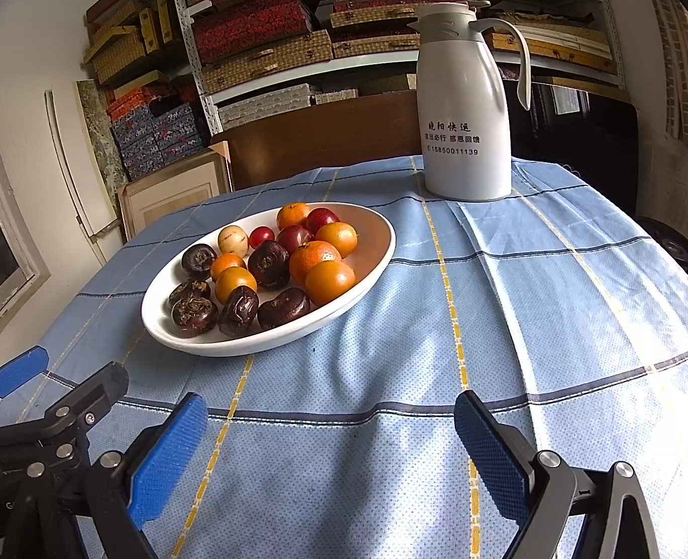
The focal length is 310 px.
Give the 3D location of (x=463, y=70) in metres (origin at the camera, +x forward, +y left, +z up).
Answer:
(0.318, -0.159, 0.280)

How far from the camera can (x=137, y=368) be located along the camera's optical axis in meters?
0.24

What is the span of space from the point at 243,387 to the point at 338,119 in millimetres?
1136

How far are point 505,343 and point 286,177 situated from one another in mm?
1164

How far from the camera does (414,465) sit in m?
0.14

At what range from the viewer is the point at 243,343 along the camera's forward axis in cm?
18.5

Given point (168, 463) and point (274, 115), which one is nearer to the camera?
point (168, 463)

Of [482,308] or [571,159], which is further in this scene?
[571,159]

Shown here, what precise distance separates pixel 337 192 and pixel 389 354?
14.93 inches

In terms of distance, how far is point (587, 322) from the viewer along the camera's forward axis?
0.19 meters

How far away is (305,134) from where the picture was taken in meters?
1.13

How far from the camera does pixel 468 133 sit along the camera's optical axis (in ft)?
1.16

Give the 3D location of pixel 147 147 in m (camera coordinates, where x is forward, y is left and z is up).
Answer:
(1.227, 0.970, 0.689)

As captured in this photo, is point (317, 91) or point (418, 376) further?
point (317, 91)

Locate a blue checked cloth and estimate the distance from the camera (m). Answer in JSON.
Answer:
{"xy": [556, 287], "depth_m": 0.227}

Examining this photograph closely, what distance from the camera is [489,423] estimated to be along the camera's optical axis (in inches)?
3.26

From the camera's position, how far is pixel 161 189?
1.19 m

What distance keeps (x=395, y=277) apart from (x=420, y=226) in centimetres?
11.1
